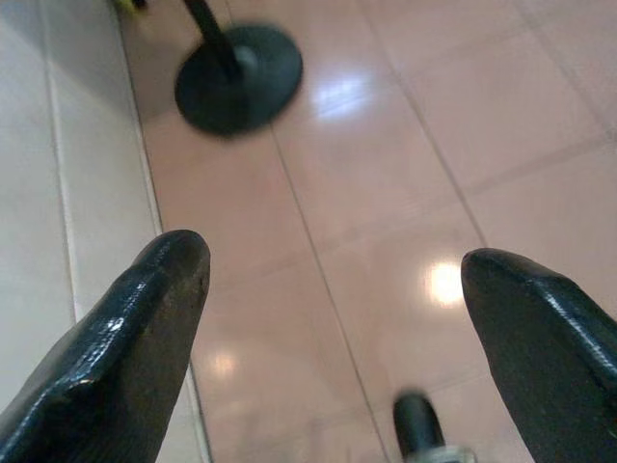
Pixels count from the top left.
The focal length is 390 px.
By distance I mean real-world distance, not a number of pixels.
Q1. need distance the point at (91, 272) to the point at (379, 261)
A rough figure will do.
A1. 47 centimeters

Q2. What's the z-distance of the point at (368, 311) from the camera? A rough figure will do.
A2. 70 centimeters

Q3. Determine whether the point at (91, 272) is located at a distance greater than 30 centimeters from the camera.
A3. Yes

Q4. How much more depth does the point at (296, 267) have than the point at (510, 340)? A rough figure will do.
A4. 68 centimeters

